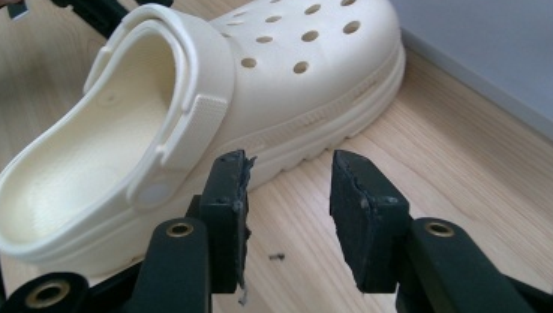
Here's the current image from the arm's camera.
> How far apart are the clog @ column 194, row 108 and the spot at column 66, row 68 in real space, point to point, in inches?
Approximately 9.3 inches.
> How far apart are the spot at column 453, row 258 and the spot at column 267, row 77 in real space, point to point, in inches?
Approximately 4.5 inches.
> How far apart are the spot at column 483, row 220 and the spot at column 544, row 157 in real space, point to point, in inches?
Approximately 2.1 inches.
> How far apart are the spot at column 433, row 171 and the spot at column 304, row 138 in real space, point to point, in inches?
Approximately 3.1 inches.
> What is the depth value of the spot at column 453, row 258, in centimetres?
The spot at column 453, row 258 sits about 6.5 centimetres away.
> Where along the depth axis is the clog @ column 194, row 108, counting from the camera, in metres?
Maybe 0.134 metres.
